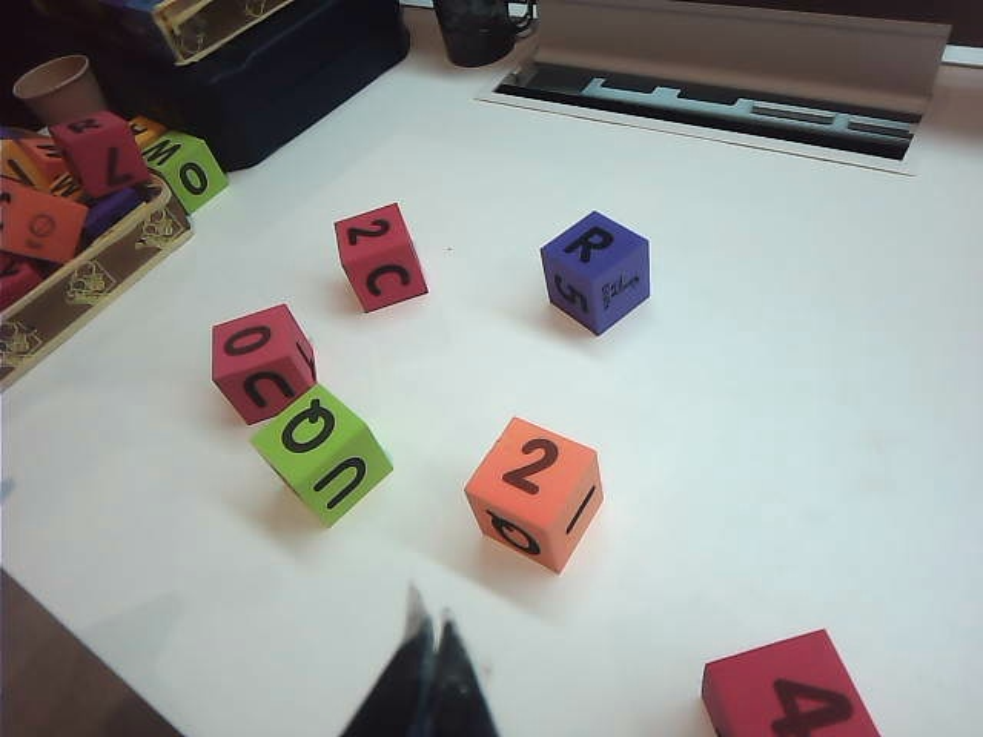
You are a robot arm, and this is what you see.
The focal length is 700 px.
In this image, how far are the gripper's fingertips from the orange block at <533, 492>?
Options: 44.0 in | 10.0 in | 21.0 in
10.0 in
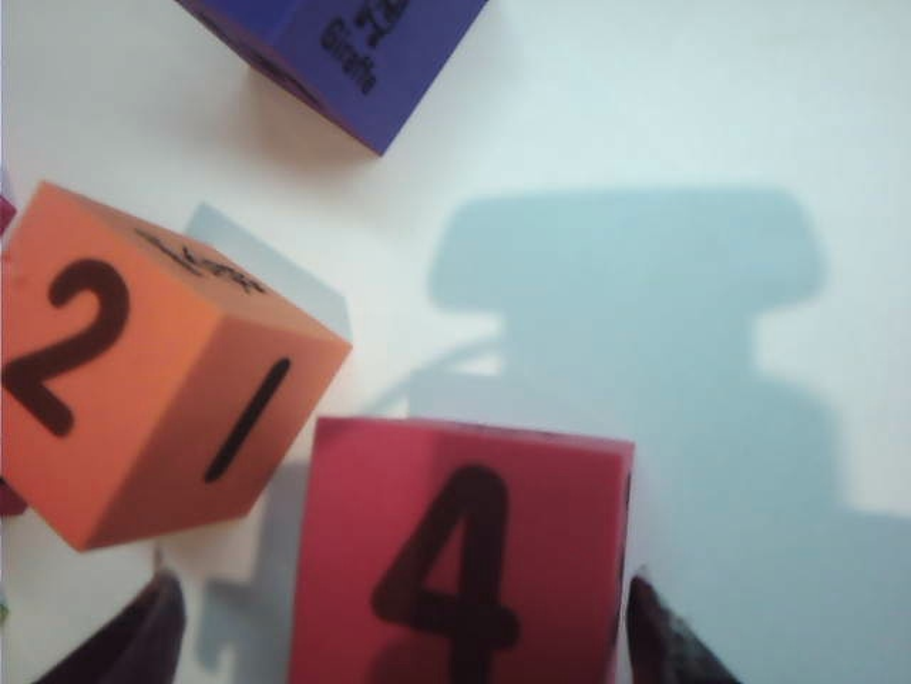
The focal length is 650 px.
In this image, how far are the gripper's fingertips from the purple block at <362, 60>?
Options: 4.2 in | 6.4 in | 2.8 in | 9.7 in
4.2 in
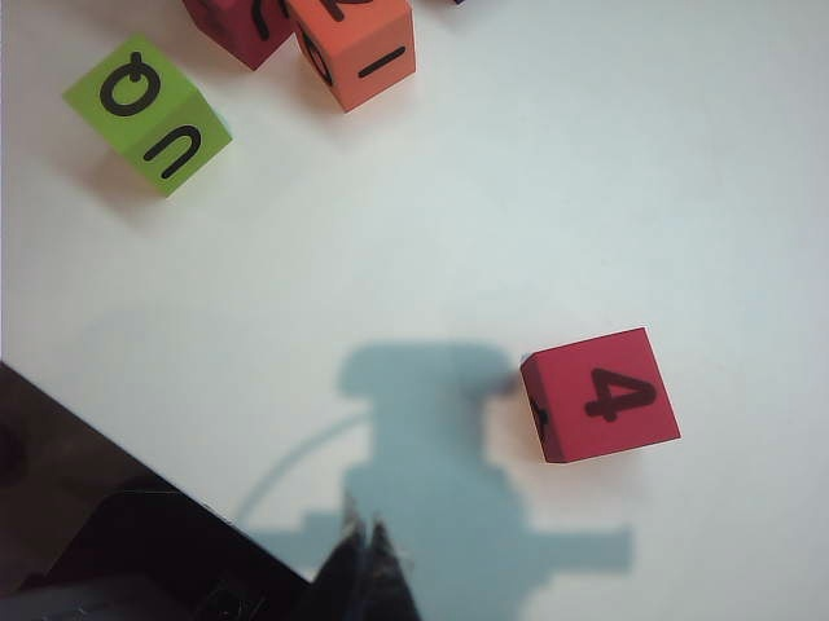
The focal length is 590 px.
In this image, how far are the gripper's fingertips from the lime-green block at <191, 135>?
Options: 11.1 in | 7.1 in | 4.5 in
11.1 in
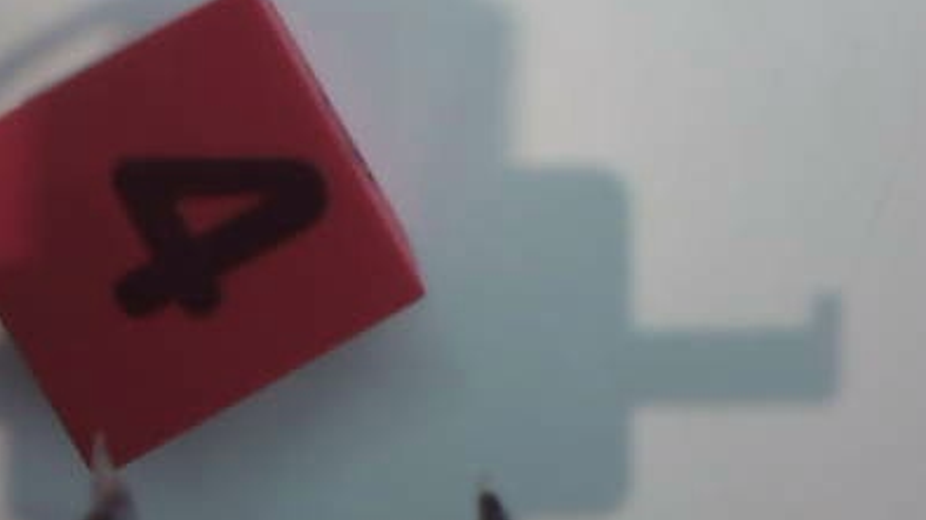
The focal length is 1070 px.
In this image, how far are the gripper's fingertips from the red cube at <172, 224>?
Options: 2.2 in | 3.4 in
2.2 in
